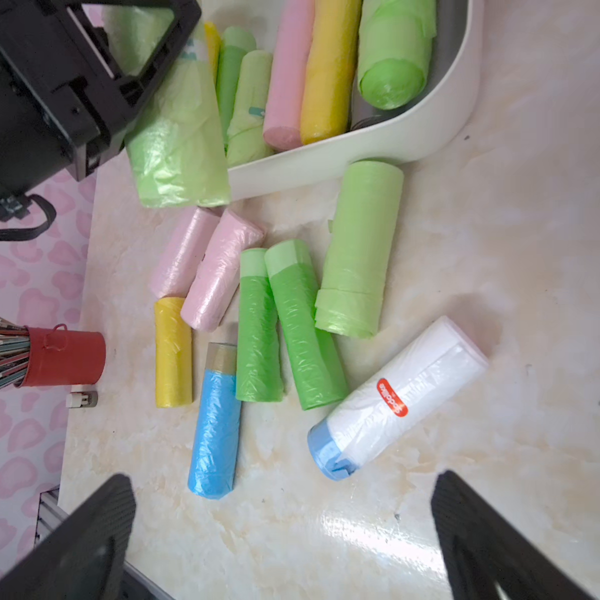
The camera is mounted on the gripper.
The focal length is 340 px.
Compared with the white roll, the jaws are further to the left in the image.
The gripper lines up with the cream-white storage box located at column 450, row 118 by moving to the right.
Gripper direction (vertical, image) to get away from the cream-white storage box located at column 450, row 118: down.
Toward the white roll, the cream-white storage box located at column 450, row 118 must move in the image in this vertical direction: down.
